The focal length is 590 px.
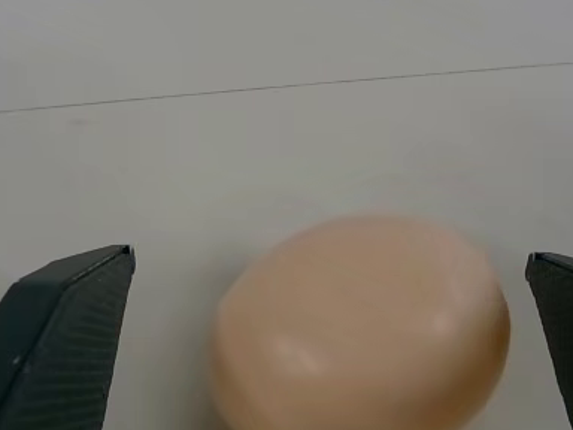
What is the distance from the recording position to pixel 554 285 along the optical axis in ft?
0.322

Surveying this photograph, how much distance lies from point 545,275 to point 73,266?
78mm

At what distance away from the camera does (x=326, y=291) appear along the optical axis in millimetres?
89

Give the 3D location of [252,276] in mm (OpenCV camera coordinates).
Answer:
(-6, 10, 98)

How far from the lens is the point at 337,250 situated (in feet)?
0.315

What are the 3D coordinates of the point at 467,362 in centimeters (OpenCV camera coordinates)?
(2.7, 2.2, 8.6)

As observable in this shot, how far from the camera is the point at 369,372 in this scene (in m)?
0.080

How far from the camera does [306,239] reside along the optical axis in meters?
0.102

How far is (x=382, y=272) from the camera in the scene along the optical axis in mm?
91

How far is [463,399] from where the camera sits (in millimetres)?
86

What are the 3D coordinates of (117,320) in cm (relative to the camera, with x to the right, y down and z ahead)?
(-2.8, 1.7, 9.6)

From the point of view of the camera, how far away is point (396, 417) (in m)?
0.083

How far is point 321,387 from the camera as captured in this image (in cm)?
8.2
